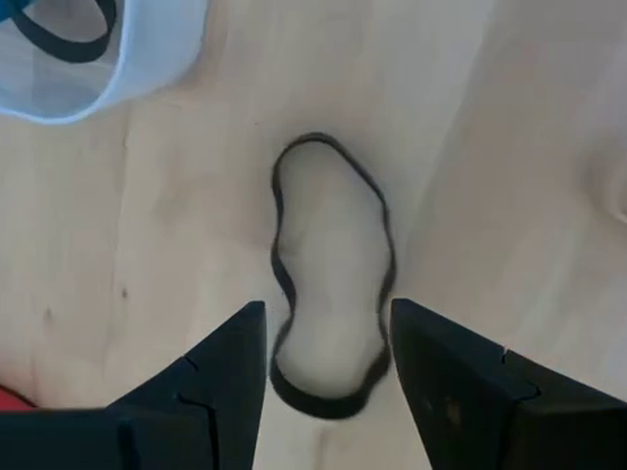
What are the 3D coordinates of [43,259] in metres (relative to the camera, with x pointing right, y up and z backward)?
(-0.144, -0.013, -0.215)

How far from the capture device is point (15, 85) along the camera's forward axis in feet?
0.600

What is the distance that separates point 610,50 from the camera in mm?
169

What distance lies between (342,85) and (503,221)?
0.093 m

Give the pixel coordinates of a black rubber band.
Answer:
[383,248]

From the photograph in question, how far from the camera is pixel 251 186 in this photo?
195 millimetres

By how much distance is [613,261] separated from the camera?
19.7 centimetres

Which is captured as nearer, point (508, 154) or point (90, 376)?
point (508, 154)

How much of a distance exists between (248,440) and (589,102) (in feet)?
0.593

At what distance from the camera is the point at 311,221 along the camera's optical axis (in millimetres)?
199

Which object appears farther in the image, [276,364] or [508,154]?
[276,364]

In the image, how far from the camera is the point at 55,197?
0.665ft

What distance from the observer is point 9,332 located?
0.764ft

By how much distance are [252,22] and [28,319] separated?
20.1cm

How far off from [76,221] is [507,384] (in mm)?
208

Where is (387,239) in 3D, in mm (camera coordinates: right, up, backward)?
(34, -2, -200)

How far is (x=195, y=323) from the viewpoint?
22.2cm

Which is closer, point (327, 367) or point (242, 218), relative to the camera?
point (242, 218)
